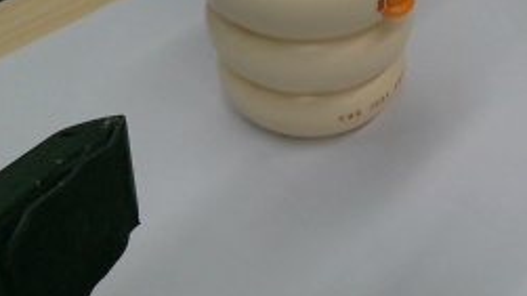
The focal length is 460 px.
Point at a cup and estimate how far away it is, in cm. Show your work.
Position in the image: (307, 19)
Edge pixels: (208, 7), (412, 7)
Size in pixels = 412 - 208 = 204 px
True size: about 8.5 cm
Depth = focal length * true size / size in pixels = 460 * 8.5 / 204 = 19.2 cm
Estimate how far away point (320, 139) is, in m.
0.243
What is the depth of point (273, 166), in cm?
23.2
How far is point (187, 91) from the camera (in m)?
0.266
